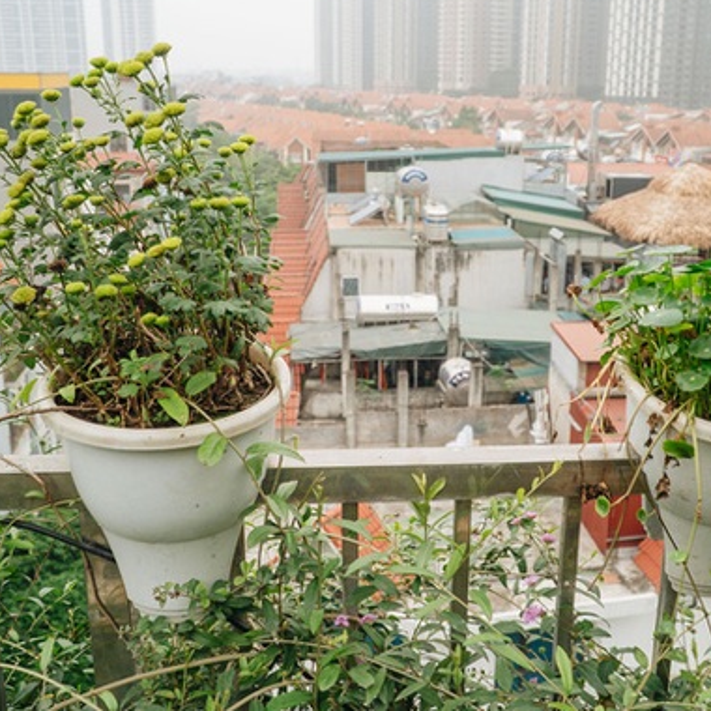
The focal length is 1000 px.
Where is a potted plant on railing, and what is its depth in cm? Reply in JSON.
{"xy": [137, 313], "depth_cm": 100.2}
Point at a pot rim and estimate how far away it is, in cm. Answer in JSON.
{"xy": [169, 433], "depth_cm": 95.4}
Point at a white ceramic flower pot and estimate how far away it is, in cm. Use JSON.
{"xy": [169, 494], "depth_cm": 97.2}
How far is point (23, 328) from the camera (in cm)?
99.0
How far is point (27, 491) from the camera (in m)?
1.064
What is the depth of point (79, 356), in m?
1.015
